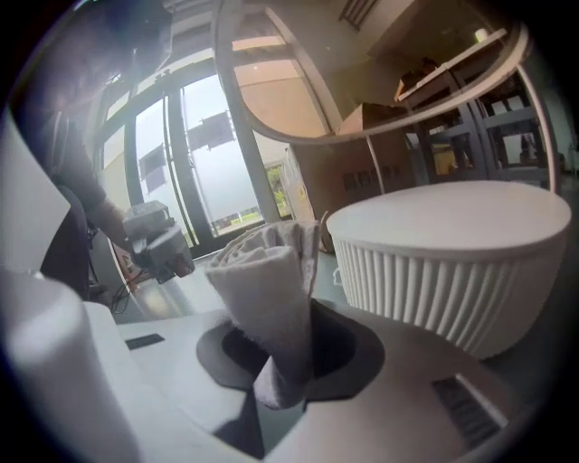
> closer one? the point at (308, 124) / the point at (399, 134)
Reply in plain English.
The point at (399, 134) is in front.
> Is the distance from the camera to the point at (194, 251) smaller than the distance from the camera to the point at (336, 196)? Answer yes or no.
No.
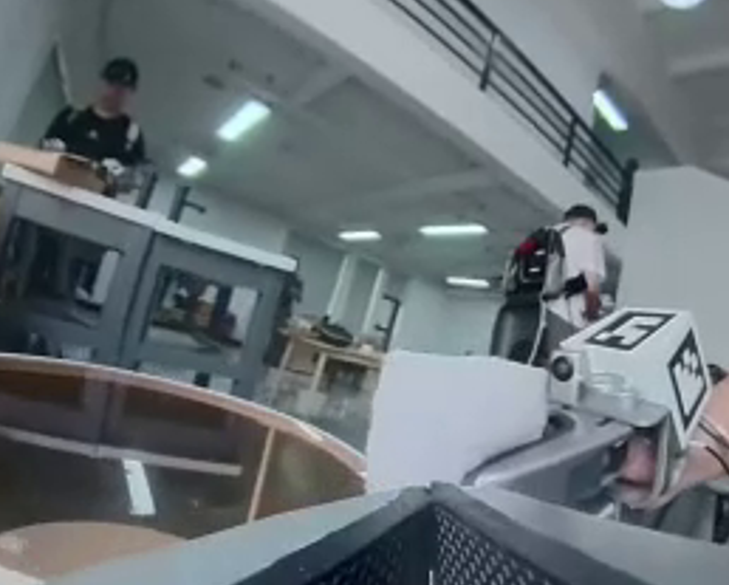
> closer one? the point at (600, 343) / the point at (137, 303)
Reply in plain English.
The point at (600, 343) is in front.
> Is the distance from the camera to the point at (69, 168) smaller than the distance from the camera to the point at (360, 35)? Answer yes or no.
Yes.
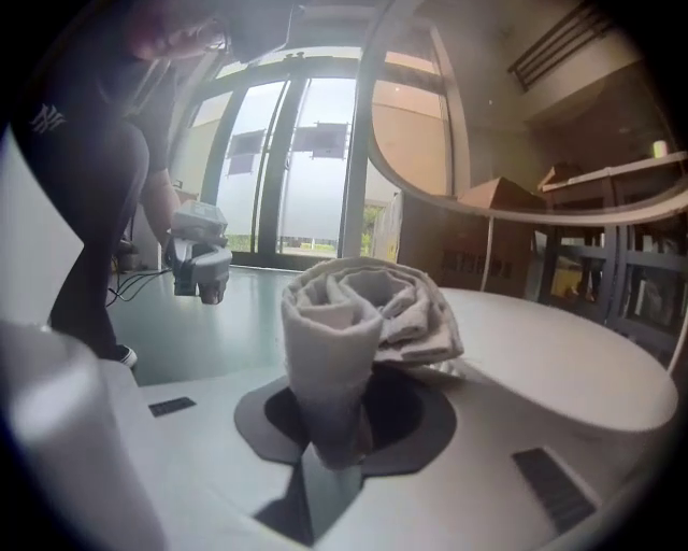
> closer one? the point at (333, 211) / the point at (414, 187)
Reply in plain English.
The point at (414, 187) is in front.
